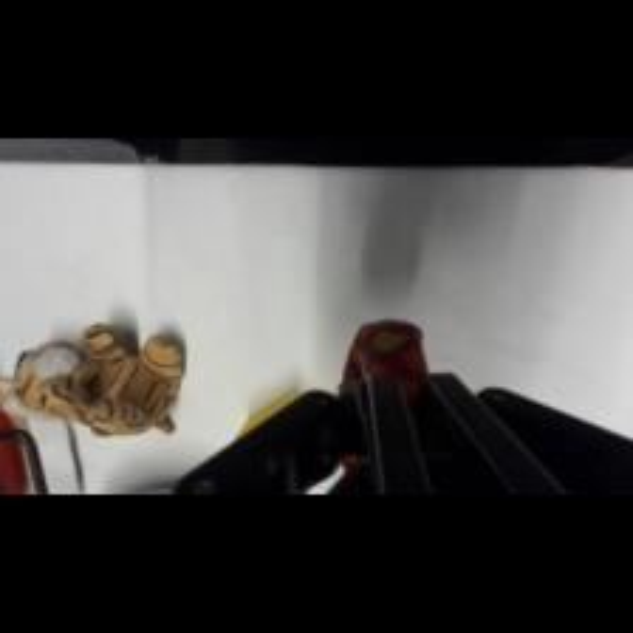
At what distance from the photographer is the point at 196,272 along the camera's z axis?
0.931ft

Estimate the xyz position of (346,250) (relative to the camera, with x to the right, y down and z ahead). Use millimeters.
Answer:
(22, -55, 265)

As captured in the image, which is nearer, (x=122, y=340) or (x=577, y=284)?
(x=577, y=284)

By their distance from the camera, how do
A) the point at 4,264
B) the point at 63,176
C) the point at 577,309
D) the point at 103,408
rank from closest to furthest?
the point at 103,408, the point at 577,309, the point at 63,176, the point at 4,264

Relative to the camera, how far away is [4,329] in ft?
1.045

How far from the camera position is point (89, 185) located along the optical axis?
0.914 feet

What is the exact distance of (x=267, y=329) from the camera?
28.7cm

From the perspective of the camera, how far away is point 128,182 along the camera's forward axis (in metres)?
0.274

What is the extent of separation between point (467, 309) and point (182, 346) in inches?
9.42

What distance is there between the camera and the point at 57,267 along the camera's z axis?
298 mm

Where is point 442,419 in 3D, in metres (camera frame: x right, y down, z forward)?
(0.037, 0.030, 0.103)

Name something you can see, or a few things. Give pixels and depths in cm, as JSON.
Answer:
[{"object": "tan toy", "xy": [108, 377], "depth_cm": 27.7}]

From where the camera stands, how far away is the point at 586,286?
9.85 inches

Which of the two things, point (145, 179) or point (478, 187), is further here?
point (145, 179)

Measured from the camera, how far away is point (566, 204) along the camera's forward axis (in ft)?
0.790

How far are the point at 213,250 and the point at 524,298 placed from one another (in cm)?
24.4

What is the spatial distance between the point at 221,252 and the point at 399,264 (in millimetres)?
142

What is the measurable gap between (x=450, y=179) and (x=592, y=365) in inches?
7.03
